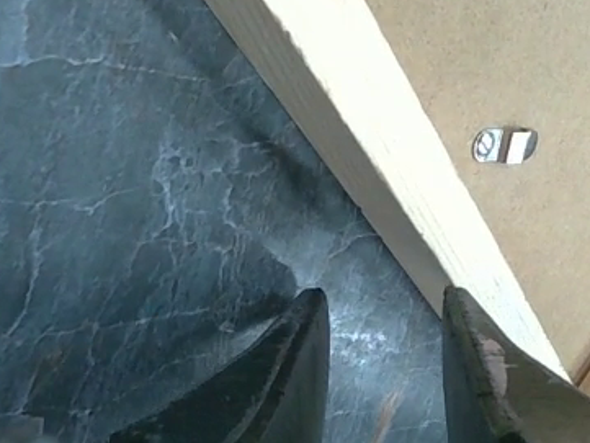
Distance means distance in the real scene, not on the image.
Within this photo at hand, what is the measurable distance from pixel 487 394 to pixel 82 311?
0.070m

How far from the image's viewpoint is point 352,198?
146mm

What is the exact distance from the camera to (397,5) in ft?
0.421

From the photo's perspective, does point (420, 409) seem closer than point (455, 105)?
No

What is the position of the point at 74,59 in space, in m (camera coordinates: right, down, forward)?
(-0.032, -0.024, 0.109)

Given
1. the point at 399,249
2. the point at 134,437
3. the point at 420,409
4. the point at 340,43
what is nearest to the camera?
the point at 134,437

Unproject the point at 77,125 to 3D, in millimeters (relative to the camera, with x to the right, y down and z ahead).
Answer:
(-32, -15, 112)

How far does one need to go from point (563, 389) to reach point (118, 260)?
2.97 inches

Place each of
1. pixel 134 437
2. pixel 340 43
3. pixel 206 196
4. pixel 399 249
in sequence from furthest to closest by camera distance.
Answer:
pixel 399 249 > pixel 206 196 > pixel 340 43 > pixel 134 437

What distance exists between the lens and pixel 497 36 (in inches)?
5.79

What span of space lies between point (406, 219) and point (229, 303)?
0.038 meters

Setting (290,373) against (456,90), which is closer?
(290,373)

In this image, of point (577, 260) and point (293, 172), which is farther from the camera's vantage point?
point (577, 260)

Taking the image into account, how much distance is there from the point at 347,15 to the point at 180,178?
0.041 m

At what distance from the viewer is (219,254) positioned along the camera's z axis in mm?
137

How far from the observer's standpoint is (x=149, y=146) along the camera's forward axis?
121 millimetres

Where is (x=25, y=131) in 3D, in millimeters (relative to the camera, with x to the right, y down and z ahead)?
(-38, -13, 108)

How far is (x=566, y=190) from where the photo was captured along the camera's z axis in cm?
18.5

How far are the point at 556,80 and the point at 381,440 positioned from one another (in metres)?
0.105

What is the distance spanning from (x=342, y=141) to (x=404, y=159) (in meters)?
0.012

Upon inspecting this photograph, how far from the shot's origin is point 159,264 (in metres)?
0.130

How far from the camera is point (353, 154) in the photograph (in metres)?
0.125

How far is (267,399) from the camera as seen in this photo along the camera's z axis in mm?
89
